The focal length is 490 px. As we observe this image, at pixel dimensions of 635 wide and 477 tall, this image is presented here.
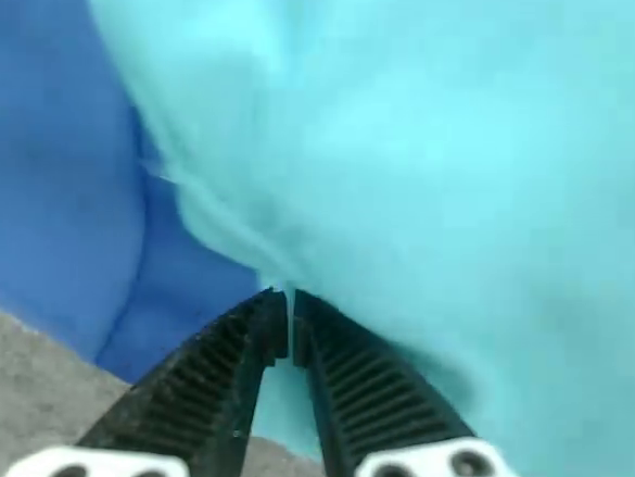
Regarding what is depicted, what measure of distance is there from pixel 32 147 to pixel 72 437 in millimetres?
109

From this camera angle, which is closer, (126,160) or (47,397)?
(126,160)

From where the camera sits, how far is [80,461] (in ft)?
0.246

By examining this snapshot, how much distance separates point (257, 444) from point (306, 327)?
3.60 inches

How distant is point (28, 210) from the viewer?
6.02 inches

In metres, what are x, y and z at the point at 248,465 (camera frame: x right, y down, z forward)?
(-0.027, 0.088, 0.191)

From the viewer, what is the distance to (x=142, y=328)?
0.168 meters

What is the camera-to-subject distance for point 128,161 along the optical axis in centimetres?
14.4

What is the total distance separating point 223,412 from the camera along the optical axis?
0.092 m

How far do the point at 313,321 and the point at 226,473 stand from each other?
0.040m

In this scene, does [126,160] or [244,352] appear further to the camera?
[126,160]

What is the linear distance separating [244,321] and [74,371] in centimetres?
9.1

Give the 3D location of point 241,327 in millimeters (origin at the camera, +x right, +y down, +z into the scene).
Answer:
(-18, 21, 116)

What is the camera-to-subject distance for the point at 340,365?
103mm

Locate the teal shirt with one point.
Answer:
(430, 148)

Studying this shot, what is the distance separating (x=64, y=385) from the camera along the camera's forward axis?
0.175m

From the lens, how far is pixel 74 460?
0.075 meters

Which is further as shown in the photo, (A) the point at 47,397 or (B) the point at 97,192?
(A) the point at 47,397

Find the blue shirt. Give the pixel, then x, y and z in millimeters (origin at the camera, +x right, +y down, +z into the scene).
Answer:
(49, 148), at (-78, -26, 144)
